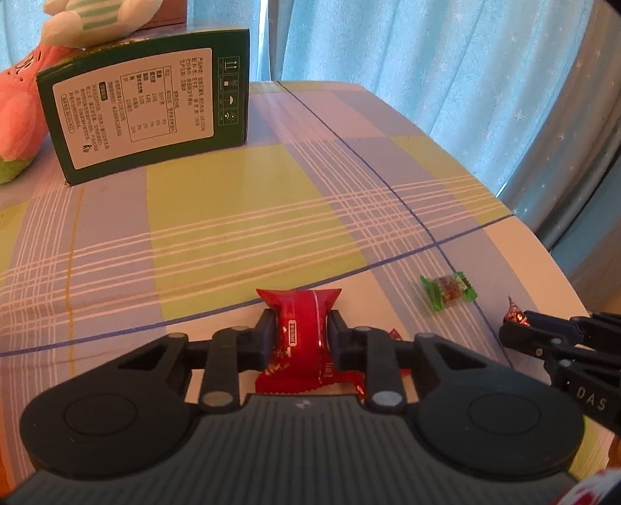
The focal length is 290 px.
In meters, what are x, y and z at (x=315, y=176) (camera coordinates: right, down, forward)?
(0.012, -0.066, 0.275)

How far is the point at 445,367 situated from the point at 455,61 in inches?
27.16

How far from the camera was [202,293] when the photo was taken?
0.180 meters

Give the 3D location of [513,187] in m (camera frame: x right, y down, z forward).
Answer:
(0.794, -0.220, 0.867)

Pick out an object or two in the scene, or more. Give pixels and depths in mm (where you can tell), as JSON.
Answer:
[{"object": "pink plush", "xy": [16, 113]}, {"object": "large plain red snack packet", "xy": [301, 334], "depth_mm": 134}, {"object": "checked tablecloth", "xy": [241, 218], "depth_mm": 227}]

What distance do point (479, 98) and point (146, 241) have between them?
2.615 feet

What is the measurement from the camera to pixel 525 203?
2.904 ft

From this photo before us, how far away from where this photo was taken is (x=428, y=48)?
48.3 centimetres

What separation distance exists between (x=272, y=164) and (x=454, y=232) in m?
0.190

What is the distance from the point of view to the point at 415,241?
23.7 cm

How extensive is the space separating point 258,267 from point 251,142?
16.6 centimetres

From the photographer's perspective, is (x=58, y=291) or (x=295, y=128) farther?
(x=295, y=128)

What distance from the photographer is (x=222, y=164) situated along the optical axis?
270 millimetres

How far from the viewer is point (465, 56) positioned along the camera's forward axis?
0.510 m

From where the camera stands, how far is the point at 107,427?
0.042 meters

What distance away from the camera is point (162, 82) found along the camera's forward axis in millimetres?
207

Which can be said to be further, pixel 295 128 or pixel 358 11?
pixel 358 11

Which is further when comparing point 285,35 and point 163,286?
point 285,35
